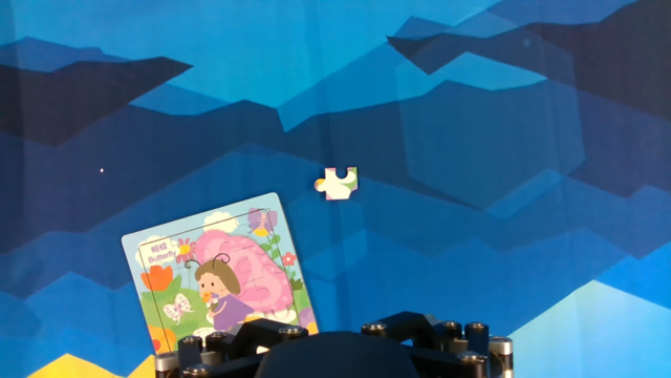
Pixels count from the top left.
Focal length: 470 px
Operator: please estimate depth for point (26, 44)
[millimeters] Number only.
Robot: 436
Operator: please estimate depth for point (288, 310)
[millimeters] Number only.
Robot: 447
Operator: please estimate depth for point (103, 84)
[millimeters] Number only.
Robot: 439
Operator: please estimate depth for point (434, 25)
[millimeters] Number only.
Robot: 448
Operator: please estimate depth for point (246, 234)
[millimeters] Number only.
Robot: 442
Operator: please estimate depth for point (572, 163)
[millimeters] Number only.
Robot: 454
